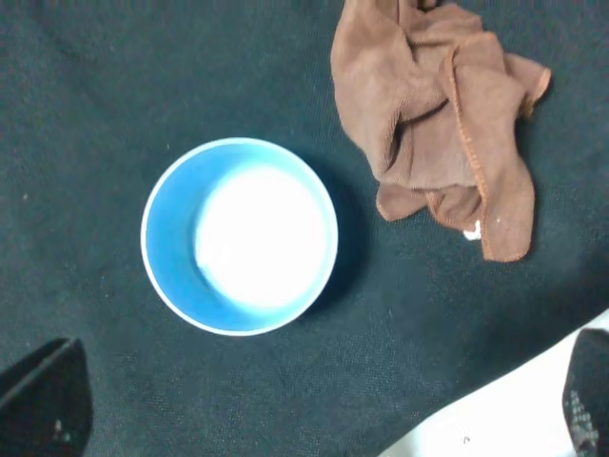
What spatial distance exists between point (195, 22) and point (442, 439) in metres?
0.327

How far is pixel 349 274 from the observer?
38.9 cm

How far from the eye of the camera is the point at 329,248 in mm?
345

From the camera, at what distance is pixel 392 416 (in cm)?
38.7

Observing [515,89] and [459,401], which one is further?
[459,401]

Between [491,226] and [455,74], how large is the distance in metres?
0.092

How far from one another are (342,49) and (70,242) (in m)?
0.219

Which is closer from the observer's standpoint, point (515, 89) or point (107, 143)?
point (515, 89)

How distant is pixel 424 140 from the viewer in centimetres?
34.6

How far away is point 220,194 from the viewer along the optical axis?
0.385m

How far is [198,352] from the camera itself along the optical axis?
15.24 inches

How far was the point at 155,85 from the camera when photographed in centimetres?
39.6

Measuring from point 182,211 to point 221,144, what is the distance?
0.058 metres

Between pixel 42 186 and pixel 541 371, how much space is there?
361mm

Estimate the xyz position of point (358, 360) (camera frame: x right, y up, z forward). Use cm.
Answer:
(3.6, -8.9, 38.8)

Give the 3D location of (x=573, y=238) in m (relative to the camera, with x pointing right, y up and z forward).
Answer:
(0.180, -0.008, 0.391)

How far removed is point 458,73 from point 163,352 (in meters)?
0.255

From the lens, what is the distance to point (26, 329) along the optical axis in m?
0.390

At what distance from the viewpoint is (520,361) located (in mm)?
391

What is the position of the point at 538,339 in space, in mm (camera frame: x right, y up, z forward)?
(157, -76, 392)
